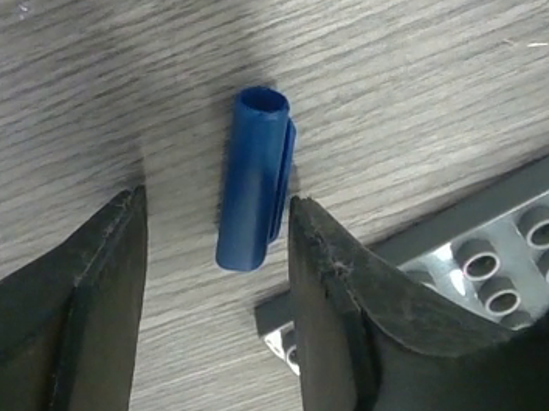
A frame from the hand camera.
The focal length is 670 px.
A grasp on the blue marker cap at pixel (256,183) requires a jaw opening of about 0.5 inches.
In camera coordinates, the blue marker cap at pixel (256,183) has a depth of 5.5 inches.
